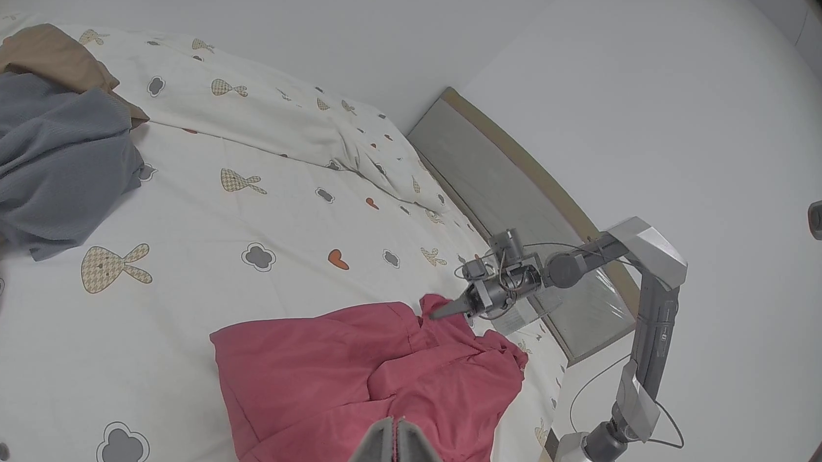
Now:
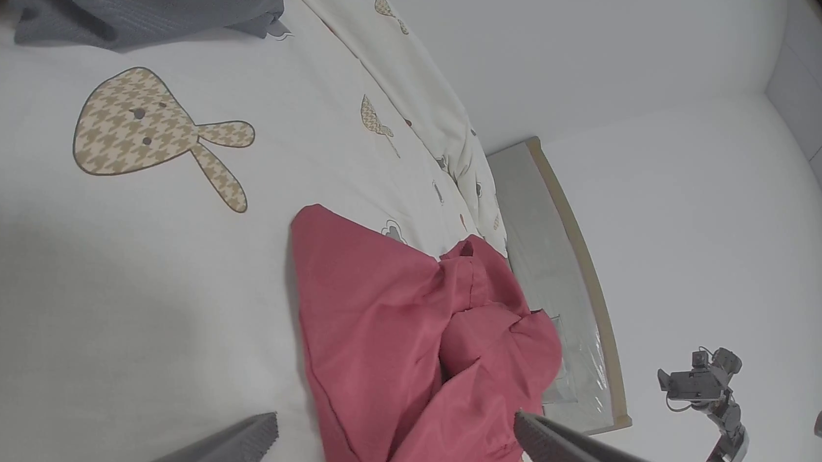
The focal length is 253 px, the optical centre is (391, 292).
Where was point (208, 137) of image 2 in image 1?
[128, 260]
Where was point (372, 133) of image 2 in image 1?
[234, 192]
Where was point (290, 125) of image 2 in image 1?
[166, 229]
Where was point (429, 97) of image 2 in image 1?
[291, 127]
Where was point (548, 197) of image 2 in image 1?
[481, 136]
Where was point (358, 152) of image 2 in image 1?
[218, 215]
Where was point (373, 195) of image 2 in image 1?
[233, 236]
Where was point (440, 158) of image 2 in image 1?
[330, 164]
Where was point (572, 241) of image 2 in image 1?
[519, 166]
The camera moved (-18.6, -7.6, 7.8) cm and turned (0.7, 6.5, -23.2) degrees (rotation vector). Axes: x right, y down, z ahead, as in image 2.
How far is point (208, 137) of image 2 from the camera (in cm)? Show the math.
Match in image 1: (128, 260)
Lens distortion: too large to triangulate
Estimated depth ≈ 8.8 cm
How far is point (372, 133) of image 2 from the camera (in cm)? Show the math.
Match in image 1: (234, 192)
Lens distortion: too large to triangulate
Estimated depth ≈ 25.0 cm
